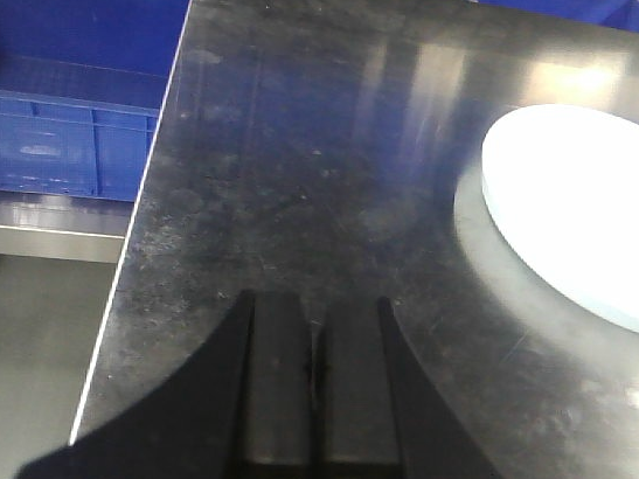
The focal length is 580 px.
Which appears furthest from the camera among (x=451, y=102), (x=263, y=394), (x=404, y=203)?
(x=451, y=102)

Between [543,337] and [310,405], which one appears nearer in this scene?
[310,405]

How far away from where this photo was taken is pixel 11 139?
0.723 m

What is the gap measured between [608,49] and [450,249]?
0.347m

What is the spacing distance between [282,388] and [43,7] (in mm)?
1017

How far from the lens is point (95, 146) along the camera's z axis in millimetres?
744

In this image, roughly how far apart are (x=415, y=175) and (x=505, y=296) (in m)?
0.091

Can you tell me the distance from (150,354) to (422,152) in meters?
0.214

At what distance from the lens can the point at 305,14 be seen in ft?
1.512

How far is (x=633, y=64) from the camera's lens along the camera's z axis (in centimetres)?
52.9

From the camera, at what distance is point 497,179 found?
334 mm

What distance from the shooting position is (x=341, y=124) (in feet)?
1.217

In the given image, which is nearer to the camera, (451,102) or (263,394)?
(263,394)

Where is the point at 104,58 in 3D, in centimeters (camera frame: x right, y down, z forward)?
(-37.9, -31.9, 99.5)

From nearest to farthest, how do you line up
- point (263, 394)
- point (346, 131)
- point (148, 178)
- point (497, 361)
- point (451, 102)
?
point (263, 394), point (497, 361), point (148, 178), point (346, 131), point (451, 102)

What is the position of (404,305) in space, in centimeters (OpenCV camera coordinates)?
(4.2, 3.2, 28.5)

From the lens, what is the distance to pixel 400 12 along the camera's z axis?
49.0cm

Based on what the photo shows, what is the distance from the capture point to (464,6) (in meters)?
0.531

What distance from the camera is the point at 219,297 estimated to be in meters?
0.265

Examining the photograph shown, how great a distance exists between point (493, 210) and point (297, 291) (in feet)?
0.421

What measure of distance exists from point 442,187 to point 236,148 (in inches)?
4.95

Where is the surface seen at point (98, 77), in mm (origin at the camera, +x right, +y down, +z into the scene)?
(-387, -284, 989)
